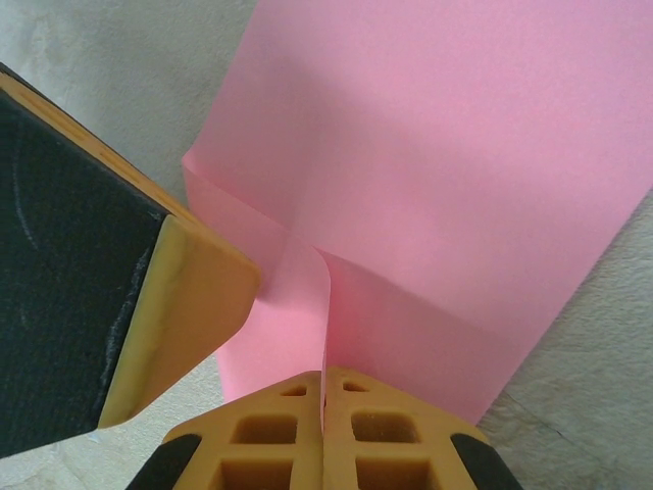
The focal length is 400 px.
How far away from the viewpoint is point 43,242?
0.05 metres

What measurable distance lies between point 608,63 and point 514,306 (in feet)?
0.15

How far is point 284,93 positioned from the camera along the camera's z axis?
10.1 cm

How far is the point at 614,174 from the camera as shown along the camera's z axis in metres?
0.07

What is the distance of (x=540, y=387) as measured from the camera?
0.08 m

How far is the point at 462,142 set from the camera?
8.2 centimetres

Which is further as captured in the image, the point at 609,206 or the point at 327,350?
the point at 327,350

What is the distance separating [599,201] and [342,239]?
0.05 meters

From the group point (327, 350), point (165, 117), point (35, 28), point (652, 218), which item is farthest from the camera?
point (35, 28)

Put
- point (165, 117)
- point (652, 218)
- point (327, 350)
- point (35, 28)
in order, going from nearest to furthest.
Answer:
point (652, 218) < point (327, 350) < point (165, 117) < point (35, 28)

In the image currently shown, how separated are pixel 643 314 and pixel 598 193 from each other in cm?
2.2

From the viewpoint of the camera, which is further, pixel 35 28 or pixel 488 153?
pixel 35 28

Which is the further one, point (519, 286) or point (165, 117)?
point (165, 117)

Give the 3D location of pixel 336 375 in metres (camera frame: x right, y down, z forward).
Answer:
(0.003, 0.028, 0.086)

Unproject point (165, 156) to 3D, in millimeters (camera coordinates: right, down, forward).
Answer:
(-47, -26, 120)

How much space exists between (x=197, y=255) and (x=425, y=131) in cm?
5.4

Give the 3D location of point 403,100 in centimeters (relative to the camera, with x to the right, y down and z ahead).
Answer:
(1.7, -3.1, 8.8)

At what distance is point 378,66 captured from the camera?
0.297 feet

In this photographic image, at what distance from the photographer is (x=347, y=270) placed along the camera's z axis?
0.309ft

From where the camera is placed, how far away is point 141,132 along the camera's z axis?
0.410ft

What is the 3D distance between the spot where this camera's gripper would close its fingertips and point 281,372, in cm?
1.4

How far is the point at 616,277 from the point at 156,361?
8.0cm

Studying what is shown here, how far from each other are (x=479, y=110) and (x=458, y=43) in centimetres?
1.5

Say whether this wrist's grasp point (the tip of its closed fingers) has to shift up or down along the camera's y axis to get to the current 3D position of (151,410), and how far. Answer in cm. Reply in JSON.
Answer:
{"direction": "down", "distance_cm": 1.8}

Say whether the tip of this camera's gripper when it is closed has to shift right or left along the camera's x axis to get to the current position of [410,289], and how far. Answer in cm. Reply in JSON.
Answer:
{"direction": "right", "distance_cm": 1.8}

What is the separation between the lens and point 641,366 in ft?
0.23

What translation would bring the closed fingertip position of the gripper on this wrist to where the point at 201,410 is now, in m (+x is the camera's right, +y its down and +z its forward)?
(-0.036, 0.014, 0.020)
